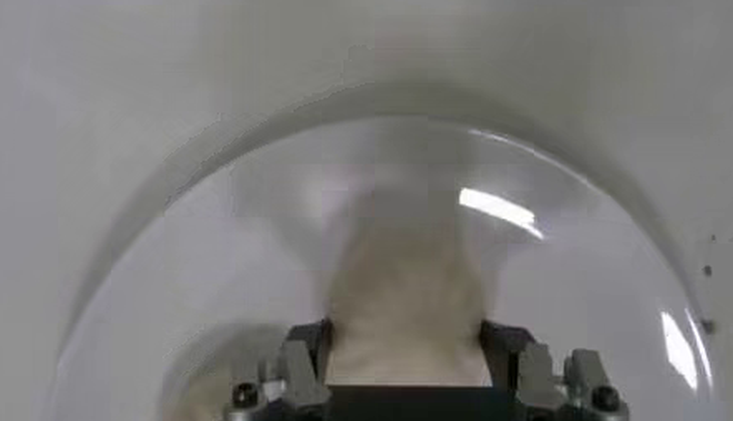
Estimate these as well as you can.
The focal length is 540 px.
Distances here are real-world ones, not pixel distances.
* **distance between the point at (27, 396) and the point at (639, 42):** 0.356 metres.
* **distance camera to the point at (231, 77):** 0.269 metres.
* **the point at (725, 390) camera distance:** 0.289 metres.
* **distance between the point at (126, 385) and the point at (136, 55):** 0.156 metres.
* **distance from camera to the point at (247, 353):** 0.263 metres.
